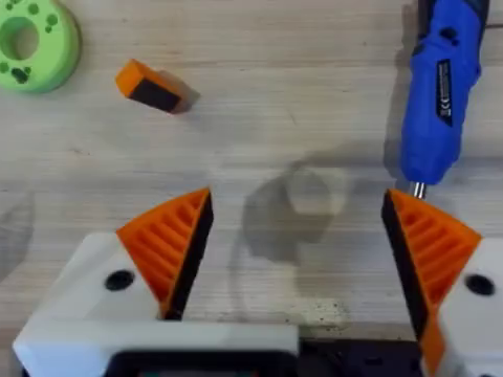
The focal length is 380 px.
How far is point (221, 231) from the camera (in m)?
0.350
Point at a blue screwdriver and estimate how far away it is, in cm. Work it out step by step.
Position in the image: (445, 67)
Edge pixels: (408, 93), (468, 101)
Size in the image = √((468 − 408)² + (101 − 93)²) = 61 px
Physical size ≈ 4.5 cm
Distance from the camera = focal length × physical size / size in the image = 380 × 4.5 / 61 = 28.0 cm
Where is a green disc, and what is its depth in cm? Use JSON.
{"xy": [36, 73], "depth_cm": 33.4}
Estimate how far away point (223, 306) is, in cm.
35.3
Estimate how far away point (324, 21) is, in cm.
33.8
